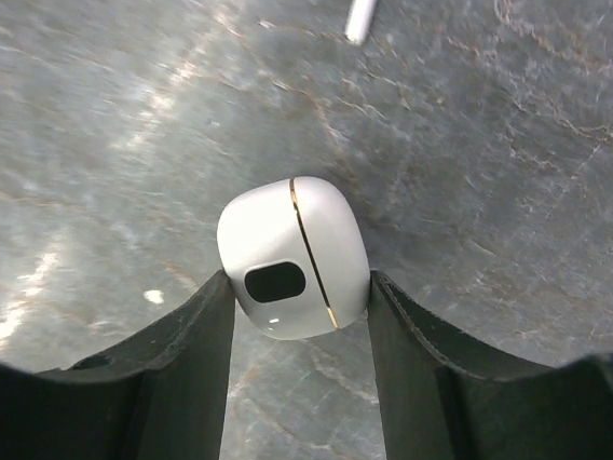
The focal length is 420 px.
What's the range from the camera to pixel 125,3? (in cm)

14.0 cm.

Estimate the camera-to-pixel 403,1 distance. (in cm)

13.1 cm.

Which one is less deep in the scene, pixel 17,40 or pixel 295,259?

Pixel 295,259.

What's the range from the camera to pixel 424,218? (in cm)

15.4 cm.

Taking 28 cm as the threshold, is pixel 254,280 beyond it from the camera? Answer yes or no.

No.

